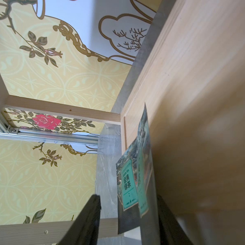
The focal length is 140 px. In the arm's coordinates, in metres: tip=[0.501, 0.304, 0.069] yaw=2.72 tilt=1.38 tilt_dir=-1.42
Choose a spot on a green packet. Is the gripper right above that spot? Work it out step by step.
Green packet: pixel (129, 184)
Where the gripper would land: (174, 202)
Error right in the picture ≈ -0.068 m
Error up in the picture ≈ 0.019 m
Picture right, in the arm's axes = (cos(yaw), sin(yaw)) = (cos(2.72), sin(2.72)) = (-0.912, 0.409)
Picture up, in the arm's axes = (-sin(yaw), cos(yaw)) = (-0.409, -0.912)
Move = error right × picture right + error up × picture up = -0.068 × (-0.912, 0.409) + 0.019 × (-0.409, -0.912) = (0.054, -0.045) m
Target = tip + move = (0.501, 0.304) + (0.054, -0.045) = (0.555, 0.259) m
Distance to move = √(0.054² + (-0.045)²) = 0.070 m
Lined up (within 0.02 m)? 0.070 ≥ 0.02, so no
